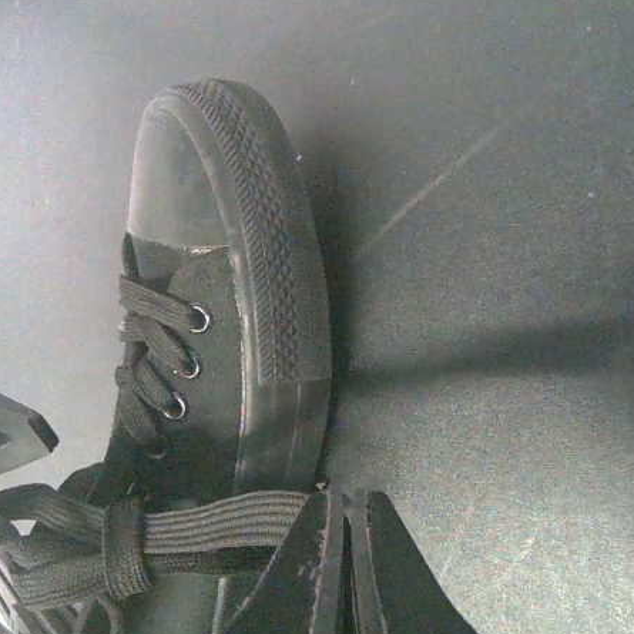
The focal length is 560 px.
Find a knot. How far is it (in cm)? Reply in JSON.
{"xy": [127, 579], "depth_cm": 16.5}
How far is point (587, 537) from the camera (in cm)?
11.7
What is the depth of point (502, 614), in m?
0.133
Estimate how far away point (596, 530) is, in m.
0.116
